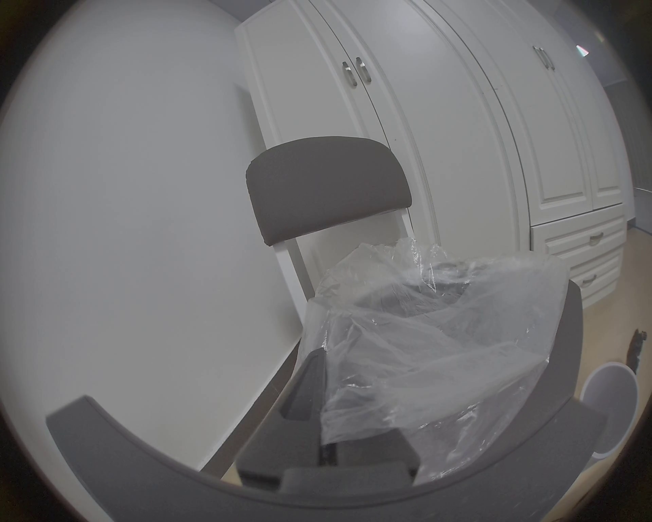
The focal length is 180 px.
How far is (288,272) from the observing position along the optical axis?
331mm

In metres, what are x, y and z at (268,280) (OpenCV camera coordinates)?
(-0.260, 0.085, 0.778)

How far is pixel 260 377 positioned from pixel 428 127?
40.24 inches

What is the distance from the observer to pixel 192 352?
403 millimetres

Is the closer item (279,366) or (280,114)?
(280,114)

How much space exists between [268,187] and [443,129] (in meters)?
0.500

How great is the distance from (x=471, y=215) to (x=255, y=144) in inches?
40.92

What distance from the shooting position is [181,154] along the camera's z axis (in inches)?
17.54

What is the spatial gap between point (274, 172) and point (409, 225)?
357 millimetres

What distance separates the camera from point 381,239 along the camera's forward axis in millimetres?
531

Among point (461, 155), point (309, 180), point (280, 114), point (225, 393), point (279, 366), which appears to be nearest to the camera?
point (309, 180)

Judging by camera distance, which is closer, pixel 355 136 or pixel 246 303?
pixel 355 136

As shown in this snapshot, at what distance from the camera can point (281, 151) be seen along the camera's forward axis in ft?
1.006

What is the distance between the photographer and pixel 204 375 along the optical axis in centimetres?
41.2

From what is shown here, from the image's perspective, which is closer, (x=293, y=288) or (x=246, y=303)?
(x=293, y=288)

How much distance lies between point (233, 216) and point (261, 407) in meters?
0.764

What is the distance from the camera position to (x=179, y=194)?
17.48 inches

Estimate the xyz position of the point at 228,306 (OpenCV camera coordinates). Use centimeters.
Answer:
(-34.4, 15.5, 56.1)

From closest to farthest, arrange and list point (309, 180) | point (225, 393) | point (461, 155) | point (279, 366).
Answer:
point (309, 180) → point (461, 155) → point (225, 393) → point (279, 366)

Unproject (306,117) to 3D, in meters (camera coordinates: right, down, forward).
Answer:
(-0.066, -0.479, 0.481)

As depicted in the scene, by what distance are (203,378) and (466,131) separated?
105.5 centimetres

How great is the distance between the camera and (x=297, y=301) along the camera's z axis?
32.9 centimetres

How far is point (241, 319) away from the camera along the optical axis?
1.971 ft
